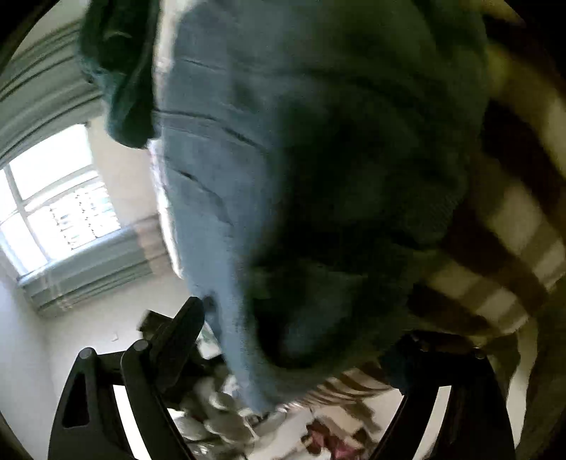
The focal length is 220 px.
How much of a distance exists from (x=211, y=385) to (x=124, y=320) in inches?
121.01

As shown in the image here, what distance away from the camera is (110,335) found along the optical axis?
2030mm

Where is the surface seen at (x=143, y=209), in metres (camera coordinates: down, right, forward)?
(-0.447, -2.053, 2.745)

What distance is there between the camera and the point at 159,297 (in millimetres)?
2689

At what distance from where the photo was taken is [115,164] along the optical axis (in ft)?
7.131

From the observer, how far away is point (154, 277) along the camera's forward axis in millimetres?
2962

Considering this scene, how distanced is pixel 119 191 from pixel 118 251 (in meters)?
0.897

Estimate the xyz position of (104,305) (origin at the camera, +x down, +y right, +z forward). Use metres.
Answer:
(1.014, -2.696, 2.375)

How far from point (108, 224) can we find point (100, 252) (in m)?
0.451

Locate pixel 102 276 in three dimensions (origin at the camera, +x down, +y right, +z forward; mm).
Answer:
(588, -2808, 2503)

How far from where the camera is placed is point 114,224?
2.626 meters

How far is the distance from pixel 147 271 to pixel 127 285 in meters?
0.445

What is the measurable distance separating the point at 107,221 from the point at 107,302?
1251 millimetres

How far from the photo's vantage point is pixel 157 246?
2.932 meters

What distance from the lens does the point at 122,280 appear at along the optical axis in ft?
8.723

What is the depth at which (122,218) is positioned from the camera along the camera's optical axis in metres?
2.603

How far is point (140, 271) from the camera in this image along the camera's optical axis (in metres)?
2.834
